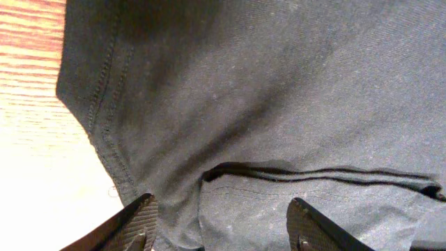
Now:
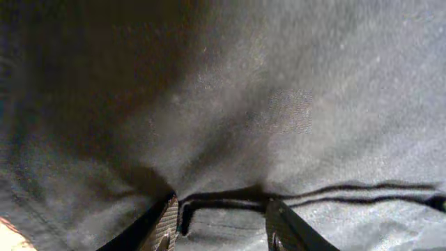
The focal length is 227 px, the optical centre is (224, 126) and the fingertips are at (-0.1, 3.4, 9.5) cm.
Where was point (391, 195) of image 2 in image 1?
[386, 181]
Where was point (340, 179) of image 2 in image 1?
[337, 162]
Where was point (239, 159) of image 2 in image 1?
[256, 140]
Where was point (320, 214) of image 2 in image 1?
[322, 190]
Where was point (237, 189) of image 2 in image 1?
[255, 163]
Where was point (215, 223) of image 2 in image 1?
[238, 188]
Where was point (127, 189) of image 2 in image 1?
[178, 156]
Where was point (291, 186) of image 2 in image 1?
[296, 164]
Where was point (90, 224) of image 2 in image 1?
[153, 180]
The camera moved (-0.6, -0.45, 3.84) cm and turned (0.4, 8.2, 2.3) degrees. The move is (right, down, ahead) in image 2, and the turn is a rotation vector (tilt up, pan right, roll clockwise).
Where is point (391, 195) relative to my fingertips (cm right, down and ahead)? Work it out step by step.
Match in image 1: (386, 181)
Lens distortion: small
Without the rotation = (386, 181) rotated by (-0.4, -8.2, -2.3) degrees = (343, 173)
Disparity in x = 343 - 391 = -48 px
Pixels from centre = 343 - 224 = 119 px
Depth = (focal length × move right - pixels from centre × move ahead) / disparity = (227 × (-0.6) - 119 × 3.84) / (-48) = (-136.2 - 456.96) / (-48) = -593.16 / (-48) = 12.4 cm
Right of the camera ≈ 9.3 cm
Down from the camera ≈ 3.8 cm
From the fingertips = (right, down, depth) - fingertips = (9.3, 3.8, 12.4) - (-0.1, 3.4, 9.5) = (9.4, 0.4, 2.9) cm
Is that point where the fingertips would close? no
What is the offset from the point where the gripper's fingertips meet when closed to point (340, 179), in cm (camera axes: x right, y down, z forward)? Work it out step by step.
Match in image 1: (337, 162)
Lens distortion: small
Without the rotation = (337, 162) rotated by (-0.4, -8.2, -2.3) degrees = (300, 158)
Disparity in x = 300 - 340 = -40 px
Pixels from centre = 300 - 224 = 76 px
Depth = (focal length × move right - pixels from centre × move ahead) / disparity = (227 × (-0.6) - 76 × 3.84) / (-40) = (-136.2 - 291.84) / (-40) = -428.04 / (-40) = 10.7 cm
Right of the camera = (x - centre x) × depth / focal length = (340 - 224) × 10.7 / 227 = 5.5 cm
Down from the camera = (y - centre y) × depth / focal length = (179 - 126) × 10.7 / 227 = 2.5 cm
From the fingertips = (right, down, depth) - fingertips = (5.5, 2.5, 10.7) - (-0.1, 3.4, 9.5) = (5.6, -0.9, 1.2) cm
Is that point where the fingertips would close? no
